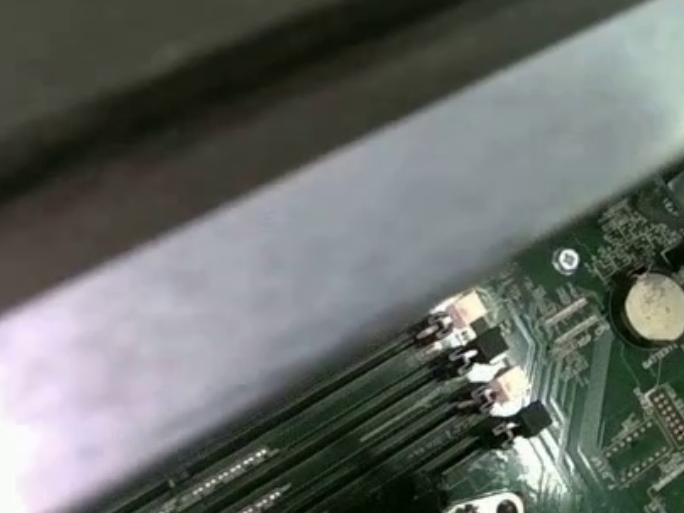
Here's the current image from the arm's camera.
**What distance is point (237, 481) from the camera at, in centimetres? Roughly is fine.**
16cm

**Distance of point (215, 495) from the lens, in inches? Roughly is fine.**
6in

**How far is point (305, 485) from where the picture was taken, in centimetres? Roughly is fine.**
16cm

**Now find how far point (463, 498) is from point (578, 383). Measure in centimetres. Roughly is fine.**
5cm

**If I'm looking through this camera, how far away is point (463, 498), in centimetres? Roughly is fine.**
17cm

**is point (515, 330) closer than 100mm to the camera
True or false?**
false

